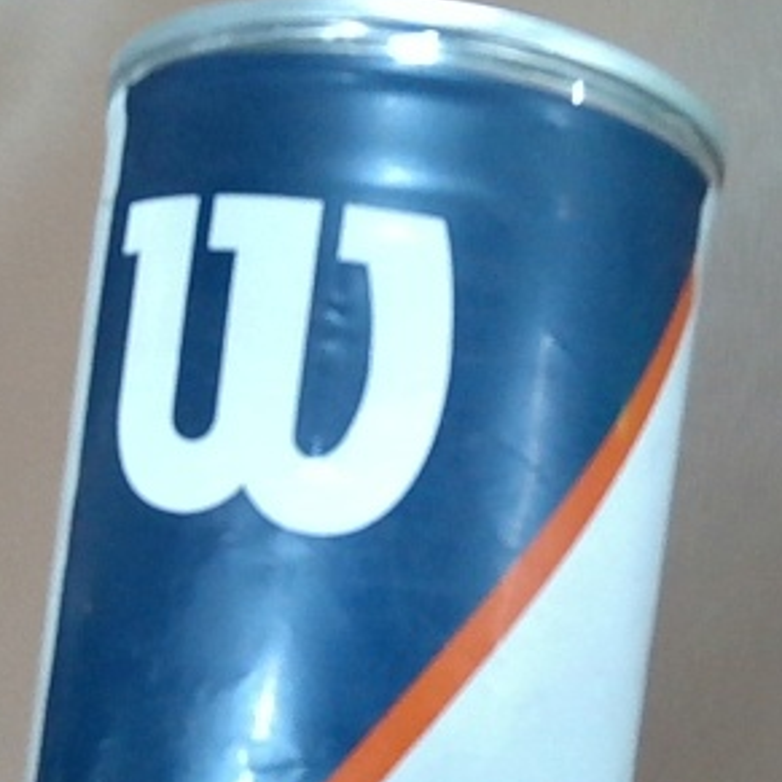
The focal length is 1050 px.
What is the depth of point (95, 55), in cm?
35.9
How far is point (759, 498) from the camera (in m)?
0.302
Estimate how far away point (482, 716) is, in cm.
9.7
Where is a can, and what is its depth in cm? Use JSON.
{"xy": [372, 614], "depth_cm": 9.4}
